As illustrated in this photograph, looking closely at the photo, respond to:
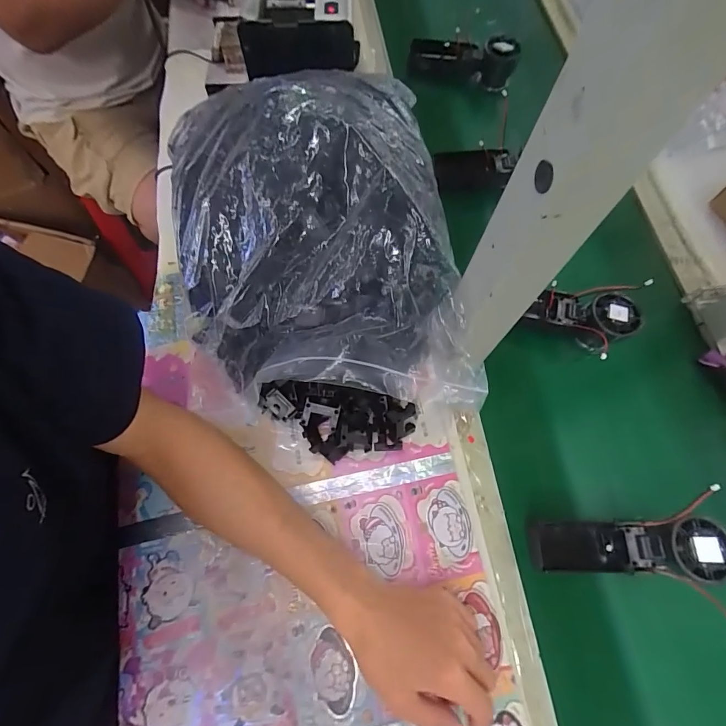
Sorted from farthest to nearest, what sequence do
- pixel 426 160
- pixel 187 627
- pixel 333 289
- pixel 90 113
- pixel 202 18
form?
pixel 90 113 → pixel 202 18 → pixel 426 160 → pixel 187 627 → pixel 333 289

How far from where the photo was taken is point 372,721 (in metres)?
0.330

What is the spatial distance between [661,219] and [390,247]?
0.469m

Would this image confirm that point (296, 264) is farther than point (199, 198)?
No

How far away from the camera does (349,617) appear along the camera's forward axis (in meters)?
0.310

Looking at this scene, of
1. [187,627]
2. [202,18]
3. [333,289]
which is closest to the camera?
[333,289]

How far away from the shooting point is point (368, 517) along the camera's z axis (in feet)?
1.268

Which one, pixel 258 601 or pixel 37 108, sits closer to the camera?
pixel 258 601

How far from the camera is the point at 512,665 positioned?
1.130 ft

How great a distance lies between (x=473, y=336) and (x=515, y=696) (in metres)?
0.306

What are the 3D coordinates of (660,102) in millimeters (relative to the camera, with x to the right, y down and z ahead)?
(119, -105, 160)

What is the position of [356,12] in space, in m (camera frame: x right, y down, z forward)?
(-0.010, -0.502, 0.569)

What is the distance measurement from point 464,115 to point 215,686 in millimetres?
843

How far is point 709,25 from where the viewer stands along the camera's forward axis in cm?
13.3

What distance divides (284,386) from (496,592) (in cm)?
28.1

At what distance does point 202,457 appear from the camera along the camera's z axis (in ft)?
1.105

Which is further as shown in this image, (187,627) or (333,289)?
(187,627)

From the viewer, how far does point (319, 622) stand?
1.164ft

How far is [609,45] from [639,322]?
0.358 m

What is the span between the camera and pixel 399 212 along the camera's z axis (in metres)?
0.312

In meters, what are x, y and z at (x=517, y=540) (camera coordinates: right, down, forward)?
(0.165, 0.190, 0.425)

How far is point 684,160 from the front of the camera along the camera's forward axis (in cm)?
56.6

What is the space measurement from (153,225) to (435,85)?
22.80 inches
